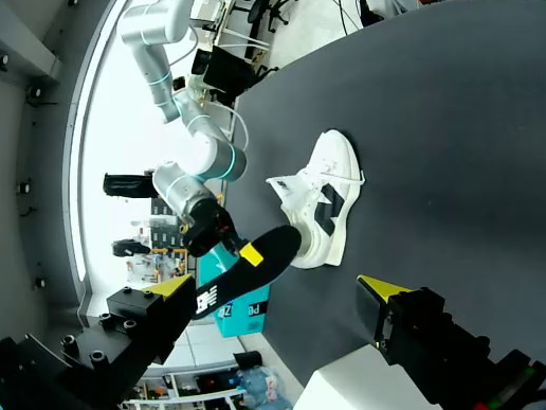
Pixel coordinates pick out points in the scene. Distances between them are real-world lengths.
Going straight from the spot at pixel [185, 47] to the spot at pixel [127, 97] covers 1.21 metres.
In this image, the spot at pixel [185, 47] is behind the spot at pixel [278, 214] by roughly 2.01 metres.
The spot at pixel [434, 88] sits 0.26 metres from the camera.
Taking depth into account, the spot at pixel [254, 364] and the spot at pixel [396, 306] are 3.06 metres apart.
In this image, the depth of the spot at pixel [127, 97] is roughly 2.53 metres.
The estimated depth of the spot at pixel [254, 364] from the camera is 2.34 metres.
The actual distance between the spot at pixel [434, 88] and the spot at pixel [312, 57] is close to 0.41 metres.
